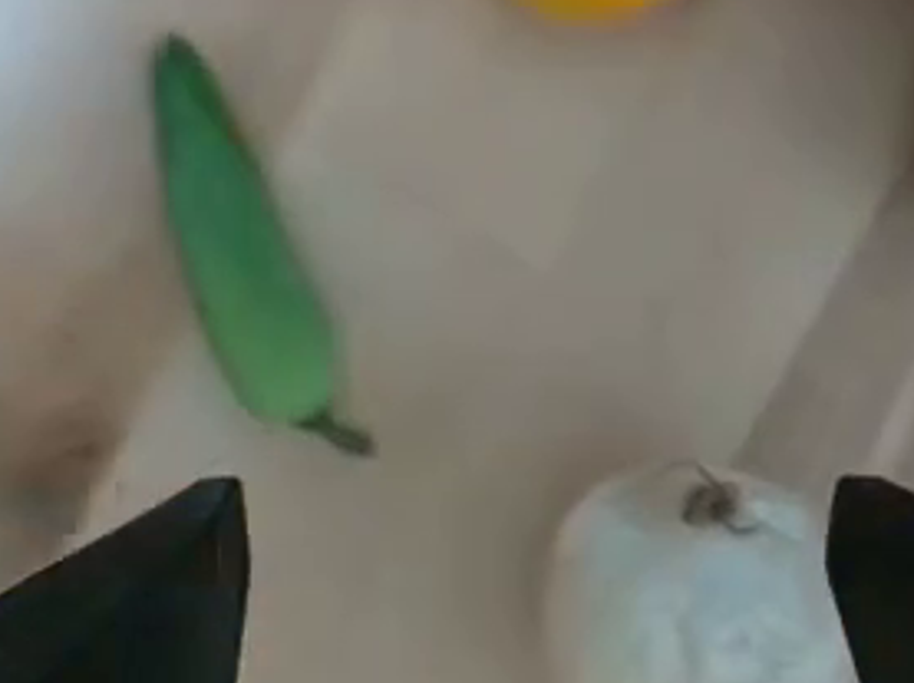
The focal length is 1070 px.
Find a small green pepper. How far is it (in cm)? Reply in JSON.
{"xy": [242, 239], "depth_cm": 14.4}
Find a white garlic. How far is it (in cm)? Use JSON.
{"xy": [701, 635], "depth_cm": 14.1}
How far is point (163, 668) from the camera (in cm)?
8.2
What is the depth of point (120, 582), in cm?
8.1
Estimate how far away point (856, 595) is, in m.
0.101
